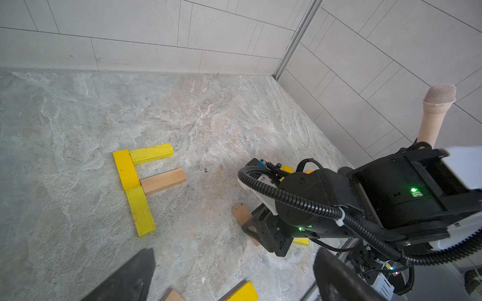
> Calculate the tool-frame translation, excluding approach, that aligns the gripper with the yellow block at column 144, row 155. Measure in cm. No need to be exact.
The gripper should go 19 cm to the left and 7 cm down.
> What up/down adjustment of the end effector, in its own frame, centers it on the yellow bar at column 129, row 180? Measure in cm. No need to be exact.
The up/down move of the end effector in its own frame that lines it up with the yellow bar at column 129, row 180 is 9 cm down.
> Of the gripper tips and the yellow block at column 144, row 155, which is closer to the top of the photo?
The yellow block at column 144, row 155 is closer to the top edge than the gripper tips.
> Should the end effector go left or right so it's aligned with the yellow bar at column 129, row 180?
Left for the yellow bar at column 129, row 180.
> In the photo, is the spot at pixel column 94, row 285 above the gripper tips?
No.
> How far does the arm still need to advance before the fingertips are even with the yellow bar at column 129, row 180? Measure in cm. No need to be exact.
The yellow bar at column 129, row 180 is 21 cm ahead.
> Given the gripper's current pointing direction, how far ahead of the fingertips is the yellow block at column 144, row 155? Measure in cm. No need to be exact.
Approximately 26 cm.
